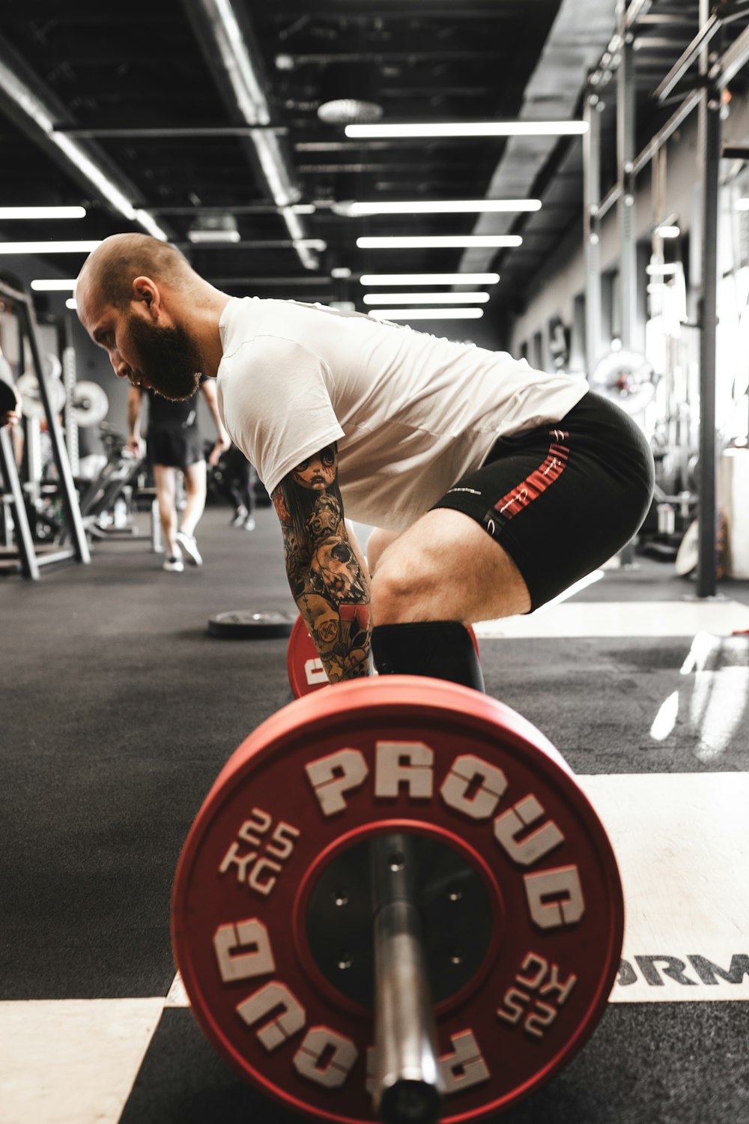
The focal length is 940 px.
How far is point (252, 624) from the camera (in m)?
3.350
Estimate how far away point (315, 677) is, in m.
1.759
